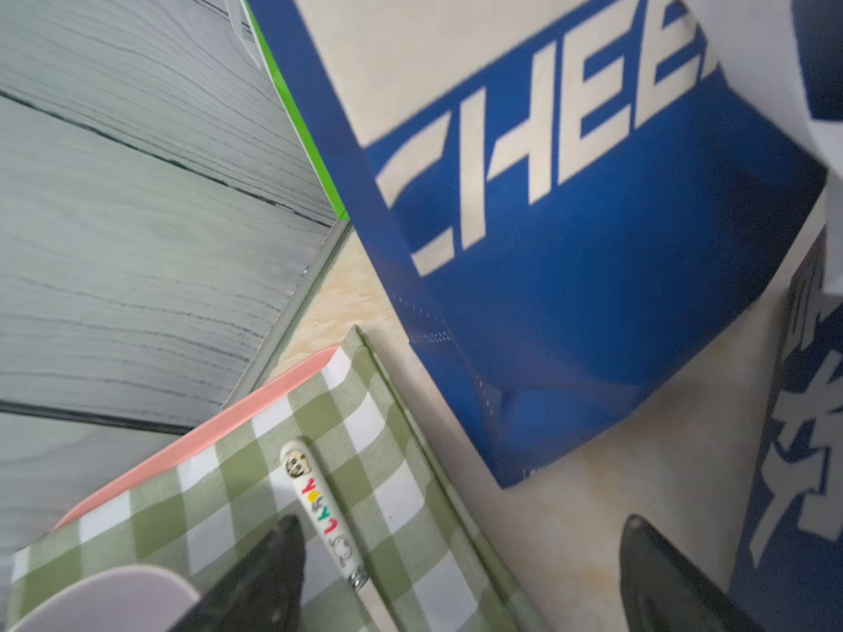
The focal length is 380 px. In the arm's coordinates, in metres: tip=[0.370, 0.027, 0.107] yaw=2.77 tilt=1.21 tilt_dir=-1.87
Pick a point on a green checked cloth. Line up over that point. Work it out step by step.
Green checked cloth: pixel (219, 510)
Going straight down, the gripper lands at: (493, 588)
Gap right in the image: about -0.137 m
Gap up in the image: about 0.036 m
Image right, in the arm's axes = (cos(yaw), sin(yaw)) = (cos(2.77), sin(2.77)) = (-0.932, 0.363)
Image up, in the arm's axes = (-sin(yaw), cos(yaw)) = (-0.363, -0.932)
Move = gap right * image right + gap up * image up = -0.137 * (-0.932, 0.363) + 0.036 * (-0.363, -0.932) = (0.115, -0.083) m
Target = tip + move = (0.370, 0.027) + (0.115, -0.083) = (0.485, -0.056) m
Distance to move = sqrt(0.115^2 + (-0.083)^2) = 0.142 m
Lined up to begin with (within 0.02 m)? 0.142 >= 0.02, so no
